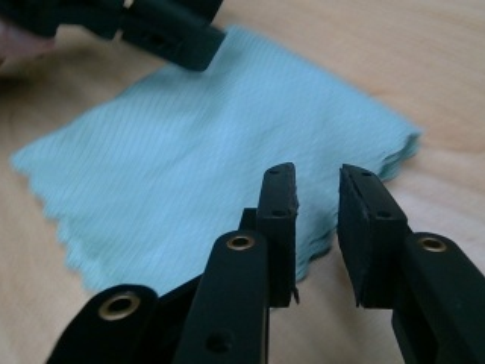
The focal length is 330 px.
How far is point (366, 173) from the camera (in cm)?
9.1
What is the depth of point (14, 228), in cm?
14.0
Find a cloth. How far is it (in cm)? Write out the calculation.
Position in the image: (197, 152)
Endpoints: (72, 266), (365, 94)
Size in the image = √((365 - 72)² + (266 - 94)²) = 340 px
True size ≈ 13.9 cm
Distance = focal length · true size / size in the image = 330 · 13.9 / 340 = 13.5 cm
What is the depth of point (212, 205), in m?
0.125
